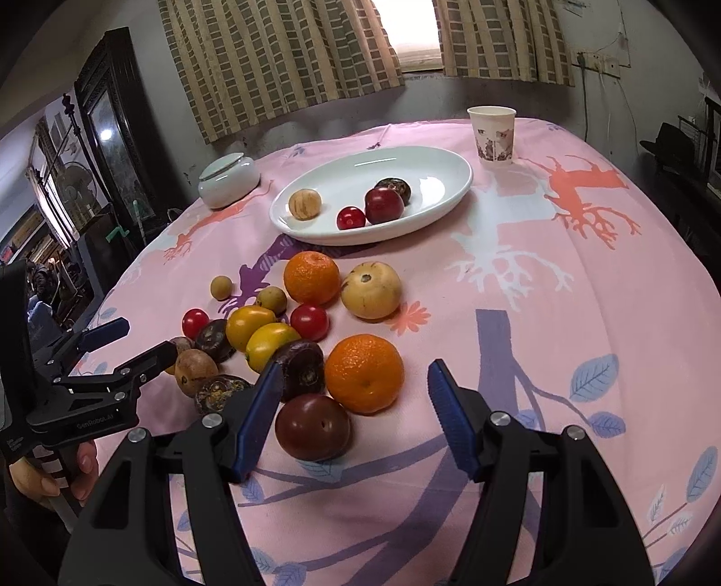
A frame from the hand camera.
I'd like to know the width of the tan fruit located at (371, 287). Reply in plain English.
That'd be about 4.4 cm.
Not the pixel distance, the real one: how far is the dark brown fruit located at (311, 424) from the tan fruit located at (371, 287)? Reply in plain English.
Around 10.2 cm.
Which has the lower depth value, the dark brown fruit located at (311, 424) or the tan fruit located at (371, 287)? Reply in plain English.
The dark brown fruit, by the look of it.
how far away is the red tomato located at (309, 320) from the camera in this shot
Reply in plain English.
Roughly 20.1 cm from the viewpoint.
